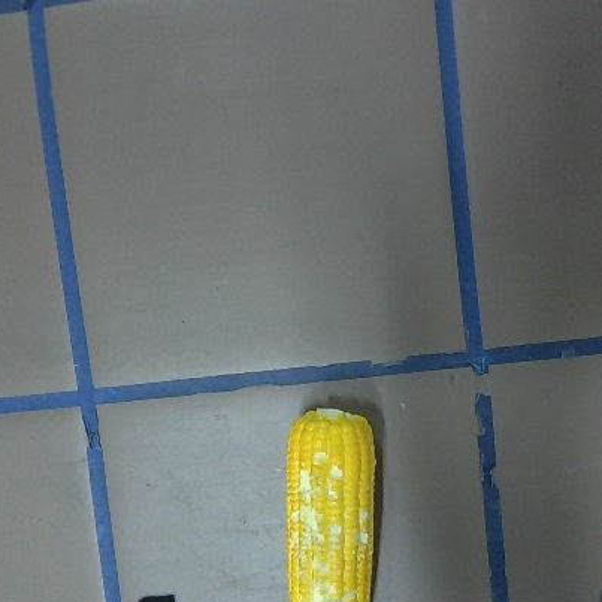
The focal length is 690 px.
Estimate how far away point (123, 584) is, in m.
0.437
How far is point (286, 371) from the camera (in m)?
0.419
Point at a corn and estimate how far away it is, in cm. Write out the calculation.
Pixel: (330, 459)
Edge pixels: (289, 563), (371, 563)
Span in the image = 371 - 289 = 82 px
Physical span: about 4.6 cm
Depth = focal length * physical span / span in the image = 690 * 4.6 / 82 = 38.7 cm
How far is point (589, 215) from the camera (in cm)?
40.0
